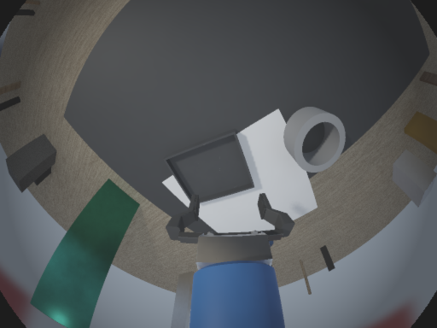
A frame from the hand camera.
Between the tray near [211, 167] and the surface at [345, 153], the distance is 155 centimetres.
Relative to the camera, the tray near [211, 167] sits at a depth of 29 centimetres.
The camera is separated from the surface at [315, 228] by 176 centimetres.
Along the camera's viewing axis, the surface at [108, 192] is 129 centimetres out.
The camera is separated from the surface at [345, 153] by 119 centimetres.
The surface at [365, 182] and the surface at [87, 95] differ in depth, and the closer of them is the surface at [87, 95].
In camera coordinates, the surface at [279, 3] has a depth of 14 centimetres.
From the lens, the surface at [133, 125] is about 25 centimetres away.
